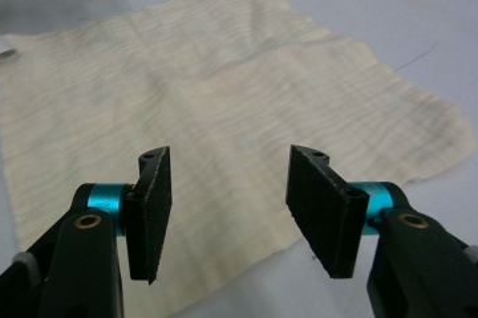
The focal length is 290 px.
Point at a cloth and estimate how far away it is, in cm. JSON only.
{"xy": [198, 93], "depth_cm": 22.3}
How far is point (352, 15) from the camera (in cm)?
27.8
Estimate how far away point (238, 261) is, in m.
0.146
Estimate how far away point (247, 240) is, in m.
0.152
